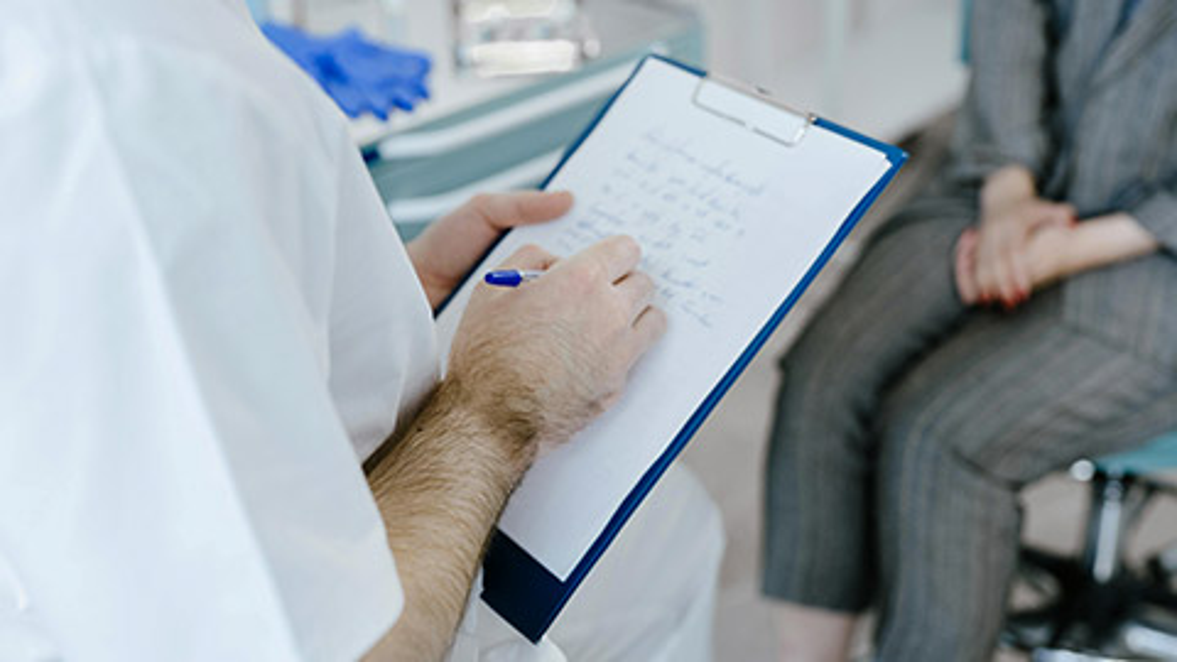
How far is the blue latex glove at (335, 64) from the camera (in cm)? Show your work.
Opposite edges: (271, 41), (430, 57)
Real size: about 18.0 cm
Size in the image = sqrt((430 - 271)^2 + (57 - 41)^2) = 160 px
Focal length: about 1220 px
Distance = focal length * real size / size in the image = 1220 * 18.0 / 160 = 137.2 cm
